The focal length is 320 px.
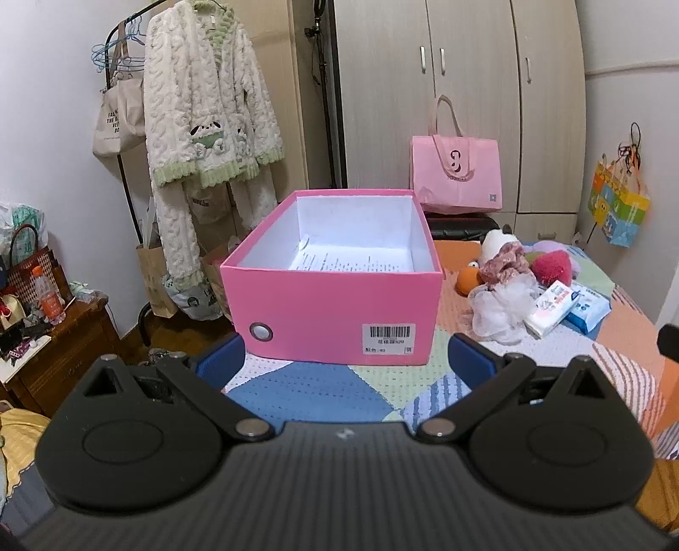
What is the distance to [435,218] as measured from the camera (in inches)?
42.83

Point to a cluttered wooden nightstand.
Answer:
(60, 339)

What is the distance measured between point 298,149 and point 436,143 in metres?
0.556

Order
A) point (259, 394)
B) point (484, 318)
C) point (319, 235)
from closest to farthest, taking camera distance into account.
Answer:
point (259, 394), point (484, 318), point (319, 235)

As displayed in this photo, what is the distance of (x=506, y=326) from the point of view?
317 mm

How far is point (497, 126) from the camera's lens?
3.367ft

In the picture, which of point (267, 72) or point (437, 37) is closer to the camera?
point (437, 37)

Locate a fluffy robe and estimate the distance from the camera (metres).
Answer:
[208, 106], 0.813 metres

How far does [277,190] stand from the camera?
52.48 inches

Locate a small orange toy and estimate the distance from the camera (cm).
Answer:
[467, 278], 40.7 cm

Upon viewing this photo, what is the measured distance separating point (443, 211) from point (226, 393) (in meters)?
0.956

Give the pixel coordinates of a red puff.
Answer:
[552, 265]

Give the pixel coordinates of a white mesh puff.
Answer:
[501, 307]

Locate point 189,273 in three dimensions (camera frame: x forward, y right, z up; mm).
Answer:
(913, -480, -35)

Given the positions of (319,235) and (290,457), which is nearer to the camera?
(290,457)

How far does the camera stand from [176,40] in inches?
25.51

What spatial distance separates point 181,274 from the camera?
897mm

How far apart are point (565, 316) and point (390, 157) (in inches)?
35.89

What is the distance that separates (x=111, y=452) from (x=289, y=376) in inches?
10.80

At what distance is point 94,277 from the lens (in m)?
1.051

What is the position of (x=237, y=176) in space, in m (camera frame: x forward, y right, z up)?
(1.041, -0.372, 0.302)

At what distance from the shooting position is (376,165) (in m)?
1.137

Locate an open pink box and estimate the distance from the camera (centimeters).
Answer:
[335,297], 27.9 centimeters
